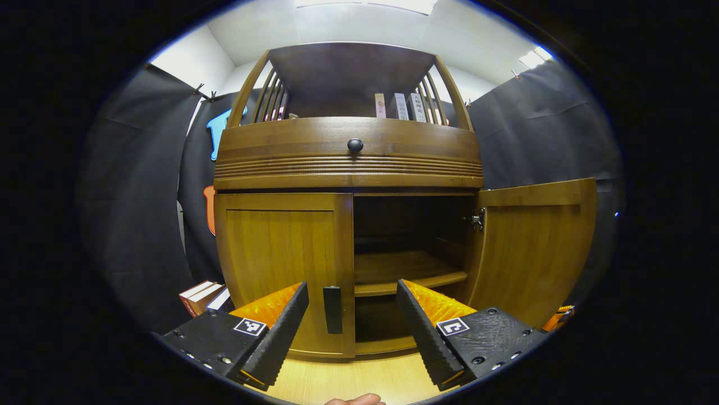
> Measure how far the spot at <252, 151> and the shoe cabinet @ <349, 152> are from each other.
approx. 17.3 centimetres
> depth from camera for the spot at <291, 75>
approx. 46.7 centimetres
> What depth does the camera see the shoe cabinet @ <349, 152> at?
approx. 28.5 centimetres
